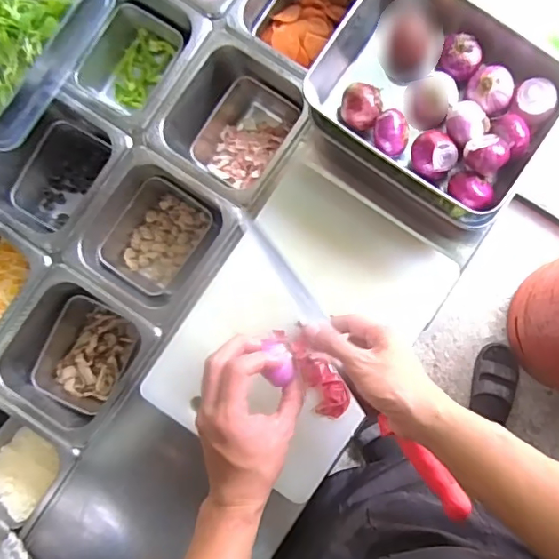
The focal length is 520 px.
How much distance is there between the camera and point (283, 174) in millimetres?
666

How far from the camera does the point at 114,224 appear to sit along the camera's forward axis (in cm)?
73.1

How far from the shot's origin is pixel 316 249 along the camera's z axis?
2.128ft

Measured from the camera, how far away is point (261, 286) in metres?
0.661

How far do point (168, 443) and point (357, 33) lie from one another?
537mm

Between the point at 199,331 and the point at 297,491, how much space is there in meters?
0.227

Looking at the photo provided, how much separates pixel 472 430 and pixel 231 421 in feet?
0.662

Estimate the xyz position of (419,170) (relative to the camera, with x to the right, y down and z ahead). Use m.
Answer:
(0.156, -0.118, 0.572)

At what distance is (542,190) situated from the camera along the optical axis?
51.54 inches

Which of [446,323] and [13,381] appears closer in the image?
[13,381]

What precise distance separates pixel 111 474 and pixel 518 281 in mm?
1117

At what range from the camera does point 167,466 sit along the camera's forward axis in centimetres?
66.6

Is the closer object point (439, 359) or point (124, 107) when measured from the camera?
point (124, 107)

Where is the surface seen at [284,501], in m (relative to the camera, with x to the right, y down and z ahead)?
(0.008, 0.270, 0.617)

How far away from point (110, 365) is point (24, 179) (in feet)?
0.903

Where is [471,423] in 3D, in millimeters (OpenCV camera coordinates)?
(160, 120, 407)

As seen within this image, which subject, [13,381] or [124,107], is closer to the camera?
[13,381]

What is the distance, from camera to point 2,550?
58.4 cm

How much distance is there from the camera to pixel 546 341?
3.461 ft

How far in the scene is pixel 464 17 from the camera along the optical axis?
1.943 feet

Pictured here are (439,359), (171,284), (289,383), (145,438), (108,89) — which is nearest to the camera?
(289,383)

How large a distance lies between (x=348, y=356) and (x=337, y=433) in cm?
19.2

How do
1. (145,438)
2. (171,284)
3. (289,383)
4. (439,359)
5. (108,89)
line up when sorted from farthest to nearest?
(439,359) > (108,89) > (171,284) > (145,438) > (289,383)
